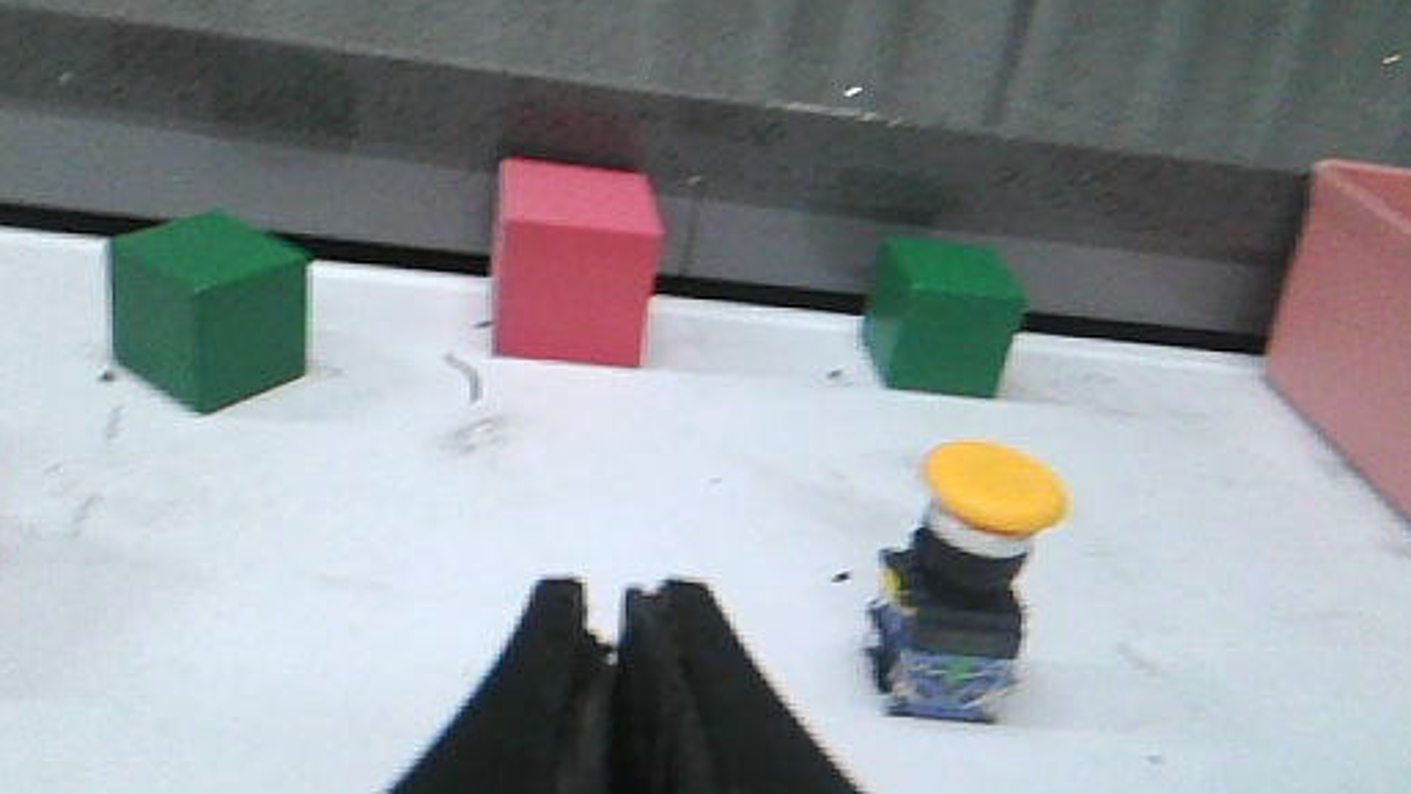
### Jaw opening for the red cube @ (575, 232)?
approximately 5.9 centimeters

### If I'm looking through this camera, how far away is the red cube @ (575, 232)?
approximately 49.4 centimeters

